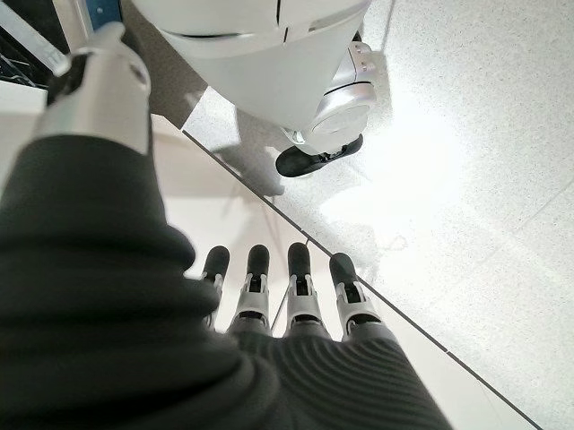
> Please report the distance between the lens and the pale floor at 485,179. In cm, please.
55.4
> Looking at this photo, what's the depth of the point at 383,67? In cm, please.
55.6
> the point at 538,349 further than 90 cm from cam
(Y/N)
N
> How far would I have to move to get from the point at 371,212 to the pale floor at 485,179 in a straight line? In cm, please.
21.4
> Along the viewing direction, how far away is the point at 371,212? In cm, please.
59.7
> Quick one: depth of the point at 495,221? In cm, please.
56.2
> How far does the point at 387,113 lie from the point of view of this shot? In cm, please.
56.5
